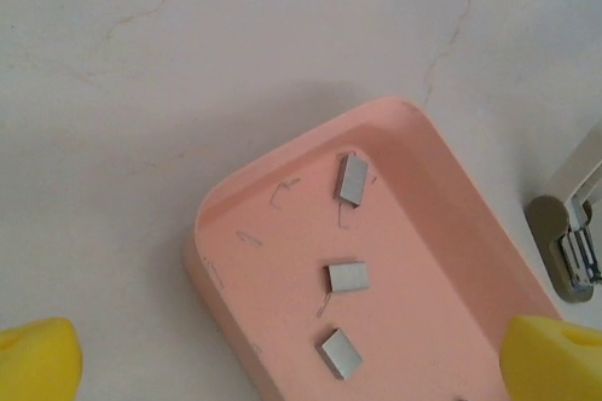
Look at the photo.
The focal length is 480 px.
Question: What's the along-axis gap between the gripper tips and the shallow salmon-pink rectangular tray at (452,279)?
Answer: 12.9 centimetres

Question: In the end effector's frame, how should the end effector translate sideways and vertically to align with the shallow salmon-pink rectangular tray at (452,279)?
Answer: 8.7 centimetres right / 8.9 centimetres down

